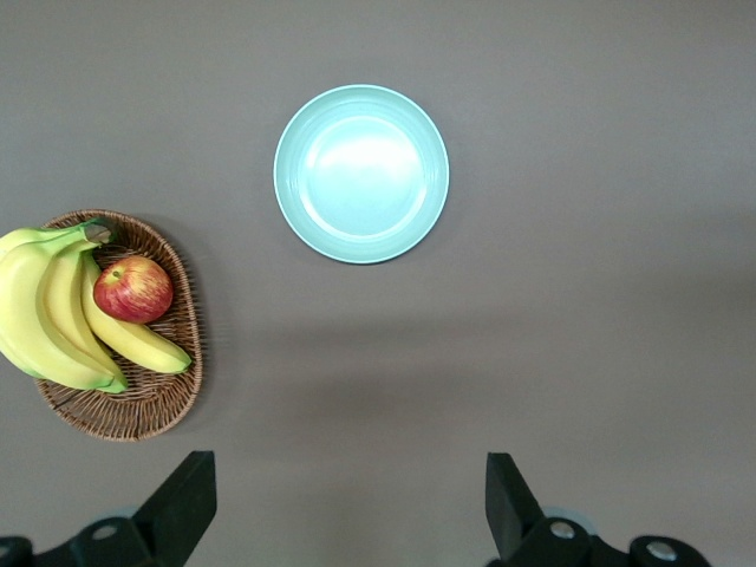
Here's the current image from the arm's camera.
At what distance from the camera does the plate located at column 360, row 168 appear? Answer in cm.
Roughly 53.1 cm from the viewpoint.
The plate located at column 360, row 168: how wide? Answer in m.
It measures about 0.197 m.
